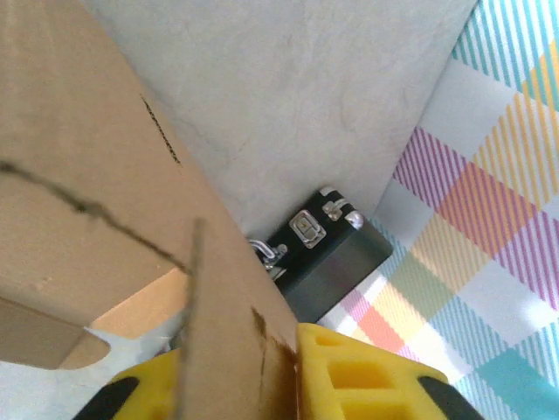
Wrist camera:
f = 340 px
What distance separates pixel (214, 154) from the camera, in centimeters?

27.2 cm

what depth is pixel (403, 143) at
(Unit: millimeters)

445 mm

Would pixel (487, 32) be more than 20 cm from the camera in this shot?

yes

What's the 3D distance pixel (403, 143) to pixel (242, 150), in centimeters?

25.4 cm

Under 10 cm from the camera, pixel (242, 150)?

no

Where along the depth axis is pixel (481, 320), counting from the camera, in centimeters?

45.9 cm

